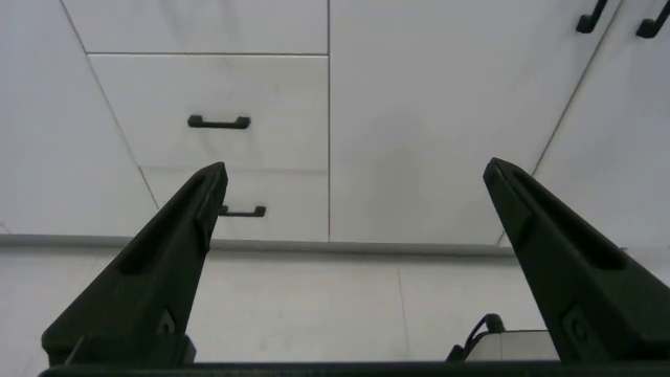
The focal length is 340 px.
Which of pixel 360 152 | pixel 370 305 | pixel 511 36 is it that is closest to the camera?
pixel 511 36

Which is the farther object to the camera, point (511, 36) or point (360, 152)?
point (360, 152)

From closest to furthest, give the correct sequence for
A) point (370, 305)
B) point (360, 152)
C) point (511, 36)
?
point (511, 36), point (360, 152), point (370, 305)

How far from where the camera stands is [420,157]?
0.630 metres

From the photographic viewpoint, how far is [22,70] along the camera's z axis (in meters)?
0.554

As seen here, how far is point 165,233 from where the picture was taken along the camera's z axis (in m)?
0.093

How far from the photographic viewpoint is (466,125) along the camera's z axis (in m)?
0.583

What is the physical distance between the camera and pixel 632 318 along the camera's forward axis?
6.8cm

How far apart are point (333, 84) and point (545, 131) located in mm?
369

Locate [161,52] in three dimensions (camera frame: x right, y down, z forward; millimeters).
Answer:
(-267, -219, 523)

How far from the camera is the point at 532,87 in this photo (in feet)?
1.754

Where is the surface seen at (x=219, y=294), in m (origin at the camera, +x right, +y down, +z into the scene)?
(-0.274, 0.234, 0.808)

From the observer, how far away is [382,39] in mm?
499

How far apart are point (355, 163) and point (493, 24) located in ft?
1.011

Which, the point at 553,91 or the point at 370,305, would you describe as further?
the point at 370,305

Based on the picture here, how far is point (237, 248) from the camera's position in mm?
882

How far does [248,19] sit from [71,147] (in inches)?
17.27

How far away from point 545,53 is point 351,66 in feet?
0.937

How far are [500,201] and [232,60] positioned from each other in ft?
1.650

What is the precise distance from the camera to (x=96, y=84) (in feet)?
1.840

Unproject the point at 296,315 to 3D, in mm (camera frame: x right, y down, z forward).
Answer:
(-88, 272, 778)

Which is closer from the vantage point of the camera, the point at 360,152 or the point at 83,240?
the point at 360,152

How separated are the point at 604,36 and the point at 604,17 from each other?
0.027 m
